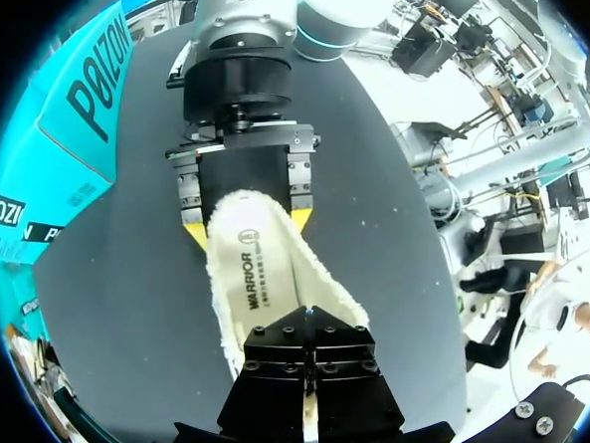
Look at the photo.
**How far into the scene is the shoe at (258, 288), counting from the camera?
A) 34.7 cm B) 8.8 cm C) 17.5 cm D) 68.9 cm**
C

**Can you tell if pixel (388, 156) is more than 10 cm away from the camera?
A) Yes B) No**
A

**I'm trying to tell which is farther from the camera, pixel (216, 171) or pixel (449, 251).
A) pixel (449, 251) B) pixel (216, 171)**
A

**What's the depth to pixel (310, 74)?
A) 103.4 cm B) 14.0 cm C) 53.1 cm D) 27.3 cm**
D

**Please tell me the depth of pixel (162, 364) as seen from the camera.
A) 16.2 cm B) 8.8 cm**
A

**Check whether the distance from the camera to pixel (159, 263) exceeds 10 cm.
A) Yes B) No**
A

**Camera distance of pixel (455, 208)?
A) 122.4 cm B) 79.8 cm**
B

